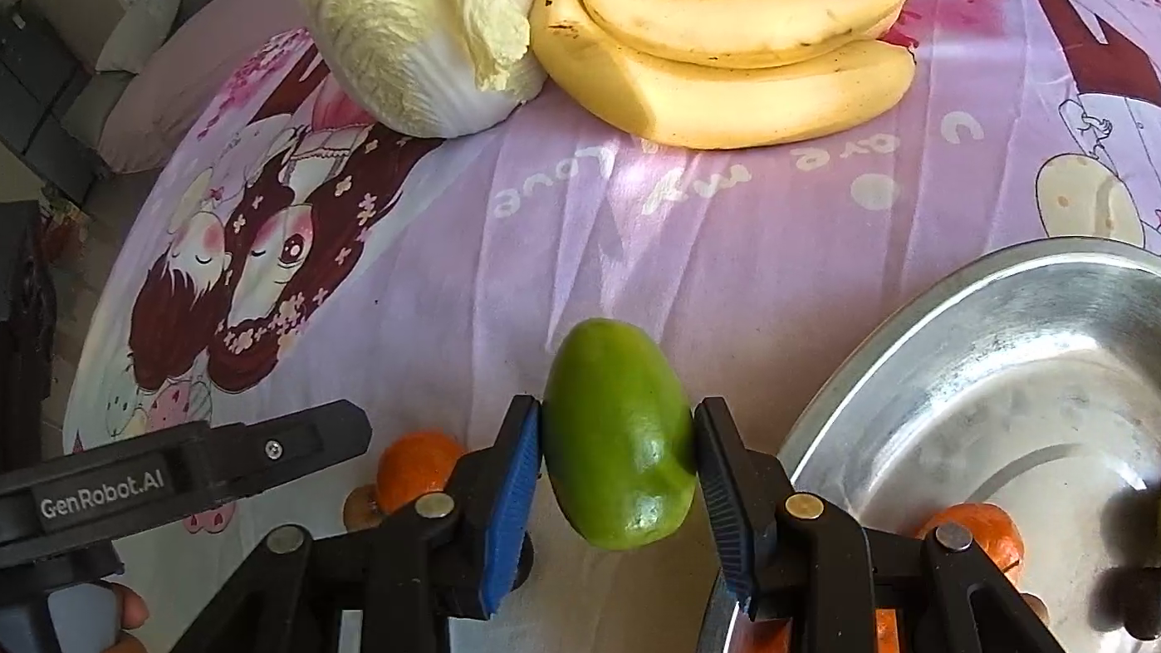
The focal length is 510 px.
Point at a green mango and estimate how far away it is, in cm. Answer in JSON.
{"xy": [619, 434], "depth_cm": 10.4}
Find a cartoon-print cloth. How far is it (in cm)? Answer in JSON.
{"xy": [310, 253], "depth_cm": 25.2}
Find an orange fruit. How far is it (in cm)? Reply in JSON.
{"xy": [416, 467], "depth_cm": 14.7}
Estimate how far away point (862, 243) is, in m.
0.163
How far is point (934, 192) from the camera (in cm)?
16.2
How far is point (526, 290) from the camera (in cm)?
19.5
